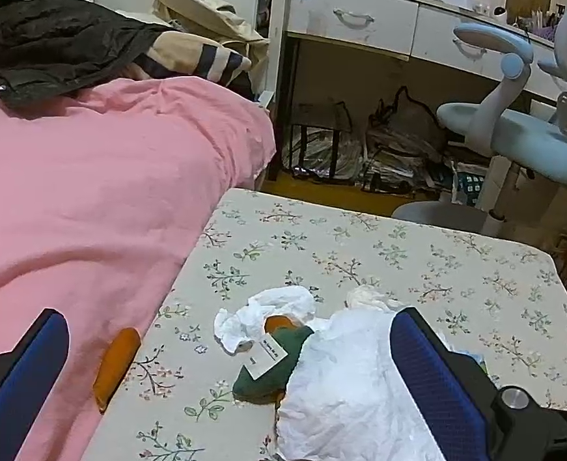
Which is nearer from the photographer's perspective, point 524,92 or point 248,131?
point 248,131

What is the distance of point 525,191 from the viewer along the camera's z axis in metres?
1.07

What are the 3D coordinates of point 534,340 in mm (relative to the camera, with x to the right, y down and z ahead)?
(291, 129, 386)

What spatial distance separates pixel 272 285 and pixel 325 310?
60 millimetres

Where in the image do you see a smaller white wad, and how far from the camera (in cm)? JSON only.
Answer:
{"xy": [263, 308], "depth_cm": 36.1}

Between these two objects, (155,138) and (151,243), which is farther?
(155,138)

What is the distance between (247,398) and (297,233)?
24.3cm

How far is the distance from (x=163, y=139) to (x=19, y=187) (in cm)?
25.8

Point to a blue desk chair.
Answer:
(549, 116)

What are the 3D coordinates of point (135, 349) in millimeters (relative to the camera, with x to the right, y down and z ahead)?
(-117, 99, 303)

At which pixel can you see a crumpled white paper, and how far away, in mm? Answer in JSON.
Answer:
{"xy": [353, 409], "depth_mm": 237}

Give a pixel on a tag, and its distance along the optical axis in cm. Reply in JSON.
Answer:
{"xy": [271, 363], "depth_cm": 28.6}

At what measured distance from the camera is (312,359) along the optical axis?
0.28 meters

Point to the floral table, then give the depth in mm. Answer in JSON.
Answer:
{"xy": [457, 259], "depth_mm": 506}

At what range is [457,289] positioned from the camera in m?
0.45

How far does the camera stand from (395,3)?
3.655ft

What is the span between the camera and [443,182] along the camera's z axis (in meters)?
1.67

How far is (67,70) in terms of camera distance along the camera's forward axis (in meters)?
0.61

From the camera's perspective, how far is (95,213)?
0.37 m

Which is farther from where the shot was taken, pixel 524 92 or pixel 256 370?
pixel 524 92

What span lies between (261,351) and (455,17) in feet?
4.20

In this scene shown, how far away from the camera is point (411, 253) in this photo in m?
0.50
